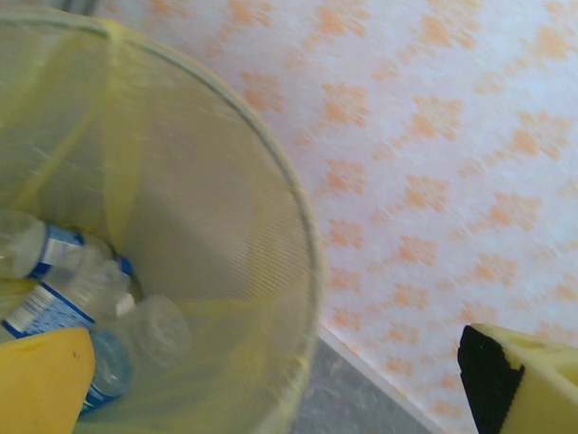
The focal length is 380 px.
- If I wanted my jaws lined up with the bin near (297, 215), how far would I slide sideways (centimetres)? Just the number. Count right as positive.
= +1.8
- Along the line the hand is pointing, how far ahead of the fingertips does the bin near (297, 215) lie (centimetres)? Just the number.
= 18.6
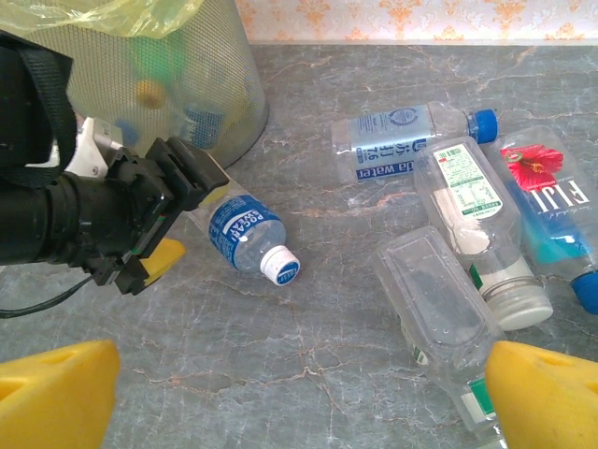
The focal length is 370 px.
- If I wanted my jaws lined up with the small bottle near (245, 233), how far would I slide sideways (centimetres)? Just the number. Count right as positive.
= -5.2
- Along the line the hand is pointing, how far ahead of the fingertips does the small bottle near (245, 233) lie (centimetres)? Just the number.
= 22.0
